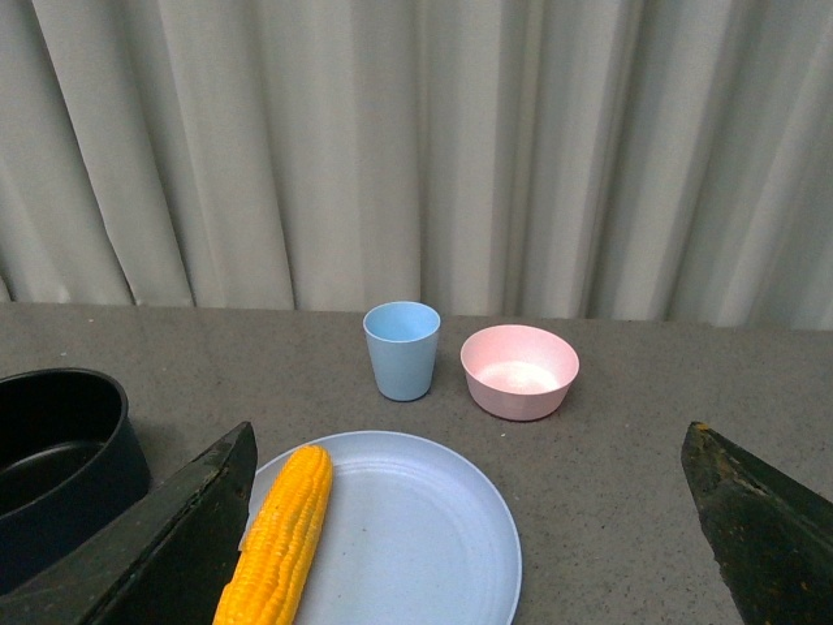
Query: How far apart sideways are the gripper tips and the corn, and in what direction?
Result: 99 mm to the left
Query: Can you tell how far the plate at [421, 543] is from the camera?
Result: around 388 mm
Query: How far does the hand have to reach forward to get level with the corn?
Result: around 109 mm
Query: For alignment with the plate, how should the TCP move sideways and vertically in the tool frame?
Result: 6 mm to the left / 270 mm down
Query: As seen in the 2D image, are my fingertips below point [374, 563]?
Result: no
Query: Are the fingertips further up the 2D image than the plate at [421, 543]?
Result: yes
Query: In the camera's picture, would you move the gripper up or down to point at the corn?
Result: down
